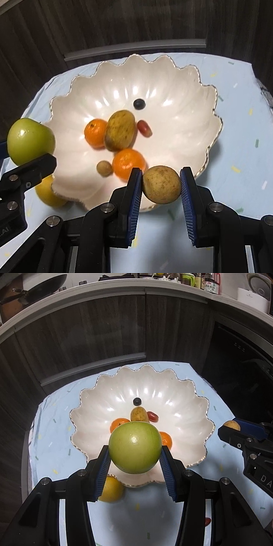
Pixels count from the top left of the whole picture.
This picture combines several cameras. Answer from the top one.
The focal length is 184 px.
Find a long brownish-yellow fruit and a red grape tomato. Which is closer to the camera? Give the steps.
Long brownish-yellow fruit: at (120, 135), depth: about 25.6 cm
Red grape tomato: at (145, 128), depth: about 28.9 cm
Comparison: 25.6 < 28.9
Closer: long brownish-yellow fruit
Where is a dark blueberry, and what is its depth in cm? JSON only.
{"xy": [139, 104], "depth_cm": 32.9}
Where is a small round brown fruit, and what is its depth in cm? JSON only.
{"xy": [104, 167], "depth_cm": 25.0}
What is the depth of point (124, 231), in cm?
6.4
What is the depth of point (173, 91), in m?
0.32
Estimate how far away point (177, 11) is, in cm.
50.7
